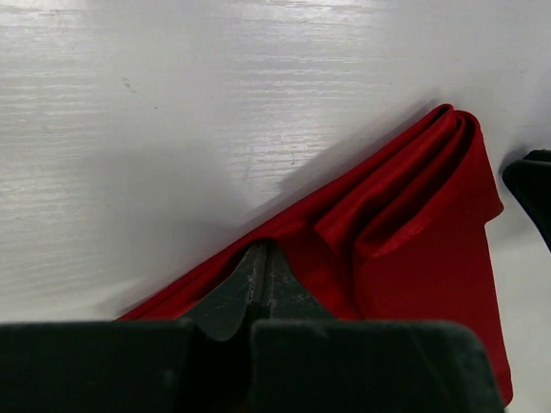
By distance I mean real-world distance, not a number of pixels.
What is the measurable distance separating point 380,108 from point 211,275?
0.093m

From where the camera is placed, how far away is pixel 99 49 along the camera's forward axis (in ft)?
0.356

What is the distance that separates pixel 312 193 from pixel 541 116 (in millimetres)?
119

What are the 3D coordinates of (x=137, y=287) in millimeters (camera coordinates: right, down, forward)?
(-55, 33, 149)

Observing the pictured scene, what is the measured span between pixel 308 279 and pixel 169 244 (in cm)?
6.0

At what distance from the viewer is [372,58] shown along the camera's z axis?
0.134 meters

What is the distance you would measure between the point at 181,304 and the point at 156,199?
0.044 meters

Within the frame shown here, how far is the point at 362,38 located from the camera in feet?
0.426

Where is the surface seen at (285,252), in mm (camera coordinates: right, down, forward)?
(4, 19, 151)

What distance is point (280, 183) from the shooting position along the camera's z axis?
0.482ft

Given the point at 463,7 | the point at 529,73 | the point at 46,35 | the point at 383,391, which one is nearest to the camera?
the point at 383,391

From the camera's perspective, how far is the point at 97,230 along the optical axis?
0.439 feet

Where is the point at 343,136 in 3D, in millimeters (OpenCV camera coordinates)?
(26, -27, 146)

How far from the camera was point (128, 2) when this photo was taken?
4.15 inches

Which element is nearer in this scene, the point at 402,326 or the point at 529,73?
the point at 402,326

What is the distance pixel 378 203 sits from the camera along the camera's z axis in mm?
148

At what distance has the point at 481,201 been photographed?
16.5 centimetres

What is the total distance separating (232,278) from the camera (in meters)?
0.106

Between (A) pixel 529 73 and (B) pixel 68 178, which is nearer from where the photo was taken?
(B) pixel 68 178

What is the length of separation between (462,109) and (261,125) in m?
0.088

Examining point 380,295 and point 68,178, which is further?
point 380,295

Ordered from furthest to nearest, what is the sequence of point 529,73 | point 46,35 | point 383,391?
point 529,73 > point 46,35 > point 383,391

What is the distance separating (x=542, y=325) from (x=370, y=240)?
21.6cm
